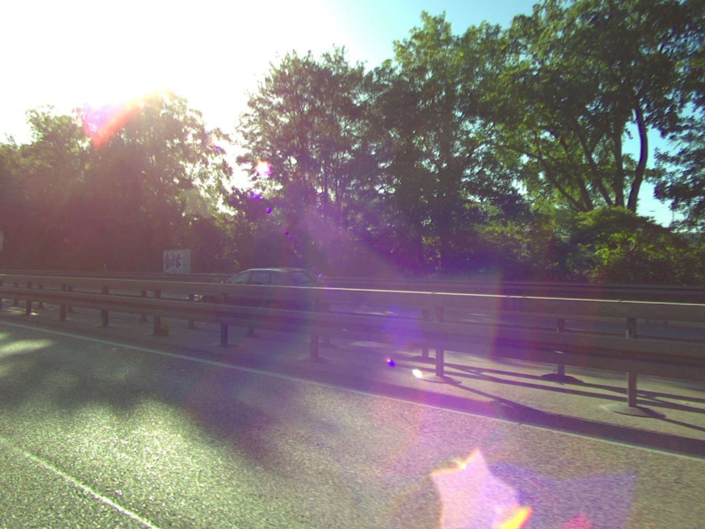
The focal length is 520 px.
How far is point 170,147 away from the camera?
35.3m

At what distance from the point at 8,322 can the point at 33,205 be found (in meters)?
36.3

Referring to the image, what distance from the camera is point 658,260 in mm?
20009

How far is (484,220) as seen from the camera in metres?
23.1

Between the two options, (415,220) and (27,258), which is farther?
(27,258)

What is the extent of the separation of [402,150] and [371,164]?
147 inches

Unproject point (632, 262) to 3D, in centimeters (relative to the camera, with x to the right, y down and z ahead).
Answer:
(1027, -9, 2061)

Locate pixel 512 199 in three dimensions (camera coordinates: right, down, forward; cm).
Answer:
(651, -263, 2227)

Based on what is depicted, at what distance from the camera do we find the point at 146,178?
32.9 m

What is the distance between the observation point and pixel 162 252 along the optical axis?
36.8 m

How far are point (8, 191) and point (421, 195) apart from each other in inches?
1682

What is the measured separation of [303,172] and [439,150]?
1140 centimetres

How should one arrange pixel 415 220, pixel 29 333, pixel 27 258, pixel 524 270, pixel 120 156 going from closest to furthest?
1. pixel 29 333
2. pixel 524 270
3. pixel 415 220
4. pixel 120 156
5. pixel 27 258

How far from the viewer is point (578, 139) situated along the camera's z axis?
27.7 m

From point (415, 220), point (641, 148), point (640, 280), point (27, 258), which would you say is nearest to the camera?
point (640, 280)

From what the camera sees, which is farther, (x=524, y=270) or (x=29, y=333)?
(x=524, y=270)

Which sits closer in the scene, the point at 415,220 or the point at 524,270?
the point at 524,270

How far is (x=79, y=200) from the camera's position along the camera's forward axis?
123 feet

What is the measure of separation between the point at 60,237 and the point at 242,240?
26.4 metres

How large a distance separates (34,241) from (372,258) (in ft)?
123

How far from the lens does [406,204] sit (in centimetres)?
2253

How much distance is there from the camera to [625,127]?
2650cm

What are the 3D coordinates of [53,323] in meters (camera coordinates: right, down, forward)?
(-7.13, 1.39, 11.93)
